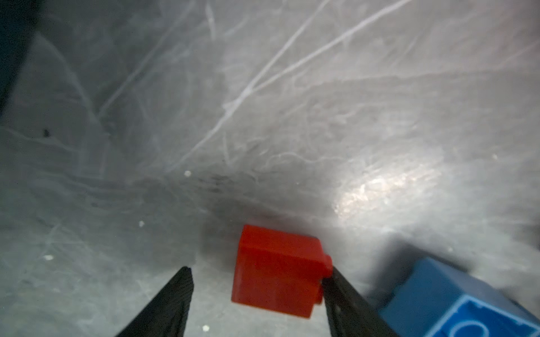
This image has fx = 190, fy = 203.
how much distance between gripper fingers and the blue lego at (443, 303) 0.075 meters away.
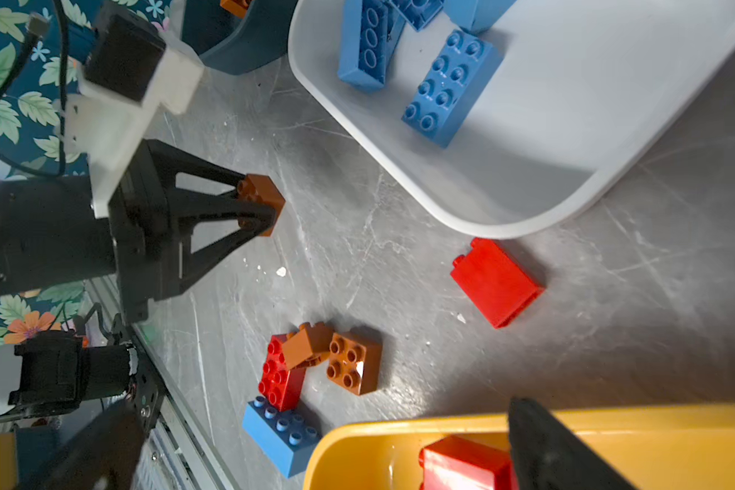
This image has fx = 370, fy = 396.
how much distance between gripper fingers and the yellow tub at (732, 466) 0.180 meters away.
